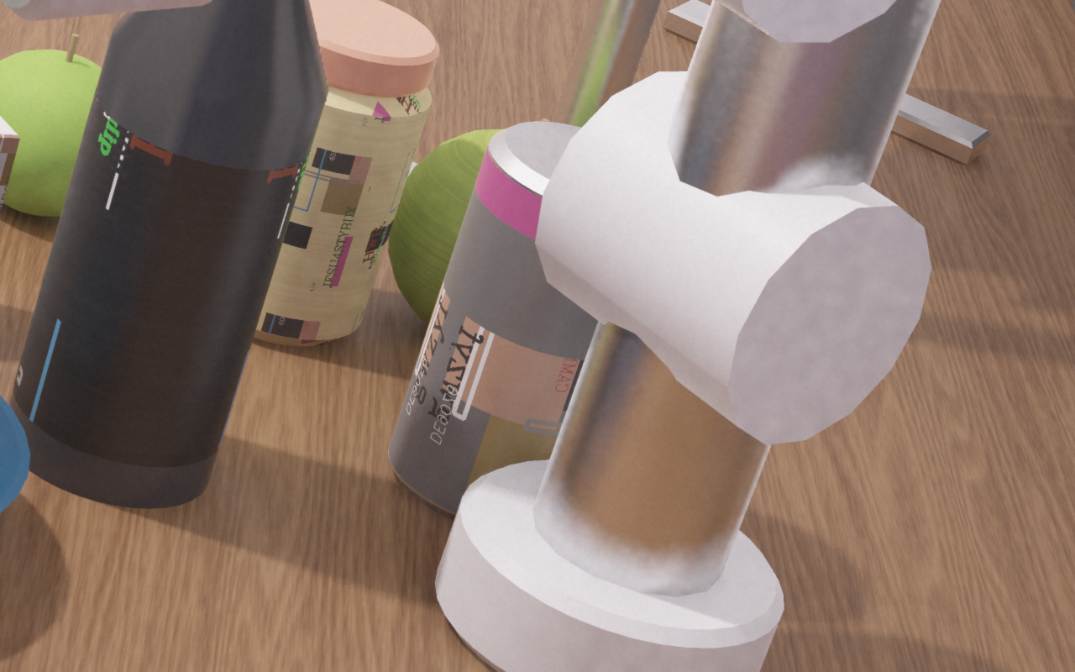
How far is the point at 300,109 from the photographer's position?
1.02 metres

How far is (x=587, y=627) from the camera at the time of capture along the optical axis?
3.363 feet

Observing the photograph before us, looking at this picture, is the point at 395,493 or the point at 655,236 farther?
the point at 395,493

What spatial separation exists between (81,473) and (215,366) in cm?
5.3

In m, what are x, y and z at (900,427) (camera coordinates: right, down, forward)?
(0.137, 0.035, 1.306)

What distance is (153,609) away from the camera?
1.02 meters

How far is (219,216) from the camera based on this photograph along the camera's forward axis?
3.370ft

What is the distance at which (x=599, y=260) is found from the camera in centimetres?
101.7

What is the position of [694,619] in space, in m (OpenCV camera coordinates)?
(0.047, 0.085, 1.039)

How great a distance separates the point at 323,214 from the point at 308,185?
0.01 m

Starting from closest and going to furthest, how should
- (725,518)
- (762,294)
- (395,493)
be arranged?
(762,294), (725,518), (395,493)

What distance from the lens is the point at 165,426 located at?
1057mm

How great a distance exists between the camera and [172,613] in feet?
3.34

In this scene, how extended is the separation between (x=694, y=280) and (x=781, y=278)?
27 millimetres

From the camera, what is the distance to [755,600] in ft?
3.49

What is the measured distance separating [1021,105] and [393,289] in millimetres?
532

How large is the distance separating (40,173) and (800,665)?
12.57 inches

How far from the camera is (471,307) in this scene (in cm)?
110.1

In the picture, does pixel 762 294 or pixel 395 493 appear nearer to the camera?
pixel 762 294

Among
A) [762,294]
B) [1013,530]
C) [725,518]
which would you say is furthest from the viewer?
[1013,530]

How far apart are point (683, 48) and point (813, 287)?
650 millimetres

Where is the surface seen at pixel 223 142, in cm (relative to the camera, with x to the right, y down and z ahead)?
(-9.2, -5.7, 101.6)

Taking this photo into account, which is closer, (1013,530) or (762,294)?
(762,294)
